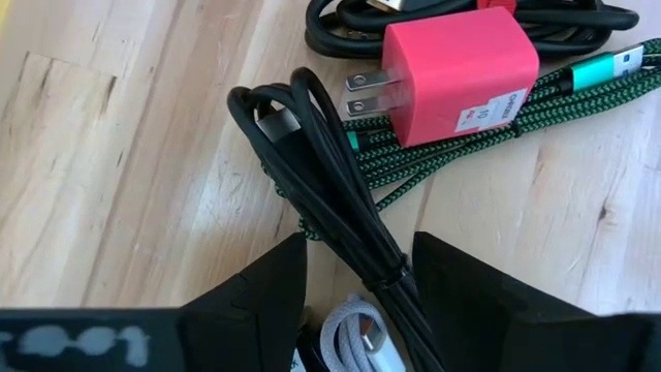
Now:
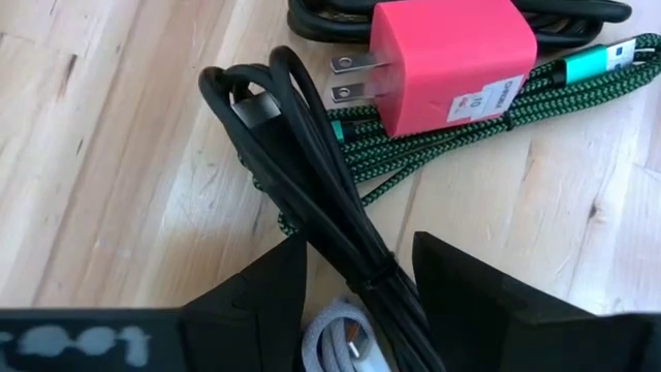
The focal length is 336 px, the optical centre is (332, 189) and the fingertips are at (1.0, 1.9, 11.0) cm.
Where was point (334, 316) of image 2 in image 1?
[349, 312]
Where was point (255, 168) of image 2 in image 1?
[277, 177]
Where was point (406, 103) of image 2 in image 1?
[416, 116]
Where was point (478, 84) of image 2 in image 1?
[484, 98]
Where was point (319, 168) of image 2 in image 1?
[336, 177]
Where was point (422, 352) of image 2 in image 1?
[433, 347]
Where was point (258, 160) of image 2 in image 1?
[280, 170]
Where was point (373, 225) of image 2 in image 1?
[386, 228]
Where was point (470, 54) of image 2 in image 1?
[475, 71]
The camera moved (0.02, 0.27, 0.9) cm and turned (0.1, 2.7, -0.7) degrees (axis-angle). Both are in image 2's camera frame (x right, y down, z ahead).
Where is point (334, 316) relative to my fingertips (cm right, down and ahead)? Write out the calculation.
In image 1: (349, 312)
Lens distortion: small
With the camera's turn undone = (349, 312) rotated by (-0.1, -2.7, 0.7) degrees = (332, 313)
Parallax in y = 313 − 316 = -3 px, too small to triangulate
Depth ≈ 11.8 cm
Right of the camera = (x − centre x) × depth ÷ focal length = (334 − 332) × 11.8 ÷ 336 = 0.1 cm
Down from the camera = (y − centre y) × depth ÷ focal length = (316 − 189) × 11.8 ÷ 336 = 4.5 cm
Offset = (right, down, depth) − fingertips = (0.1, 4.5, 11.8) − (1.0, 1.9, 11.0) = (-0.9, 2.6, 0.8) cm
Between the fingers? no
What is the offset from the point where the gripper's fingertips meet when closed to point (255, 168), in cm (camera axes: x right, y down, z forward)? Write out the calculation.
In image 1: (277, 177)
Lens distortion: small
With the camera's turn undone = (277, 177) rotated by (-0.1, -2.7, 0.7) degrees = (261, 177)
Parallax in y = 177 − 168 = 9 px, too small to triangulate
Depth ≈ 11.0 cm
Right of the camera = (x − centre x) × depth ÷ focal length = (255 − 332) × 11.0 ÷ 336 = -2.5 cm
Down from the camera = (y − centre y) × depth ÷ focal length = (168 − 189) × 11.0 ÷ 336 = -0.7 cm
Offset = (right, down, depth) − fingertips = (-2.5, -0.7, 11.0) − (1.0, 1.9, 11.0) = (-3.5, -2.6, 0.0) cm
Between the fingers? no
